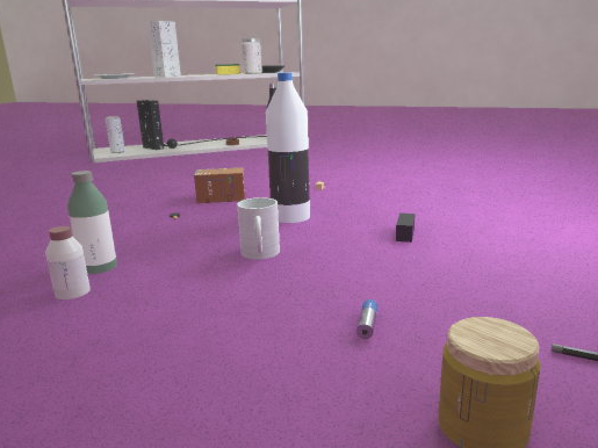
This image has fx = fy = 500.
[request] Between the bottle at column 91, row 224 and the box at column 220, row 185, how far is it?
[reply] 45.7 centimeters
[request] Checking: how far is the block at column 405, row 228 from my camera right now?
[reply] 94.1 centimeters
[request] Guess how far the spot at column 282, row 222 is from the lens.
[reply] 108.9 centimeters
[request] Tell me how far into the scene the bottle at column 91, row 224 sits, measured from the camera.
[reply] 83.0 centimeters
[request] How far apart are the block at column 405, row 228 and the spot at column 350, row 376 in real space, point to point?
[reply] 44.7 centimeters
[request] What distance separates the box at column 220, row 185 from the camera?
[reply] 125.1 centimeters
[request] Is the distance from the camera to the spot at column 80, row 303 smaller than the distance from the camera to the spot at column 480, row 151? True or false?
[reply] true
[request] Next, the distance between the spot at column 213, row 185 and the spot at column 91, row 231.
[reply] 45.0 centimeters
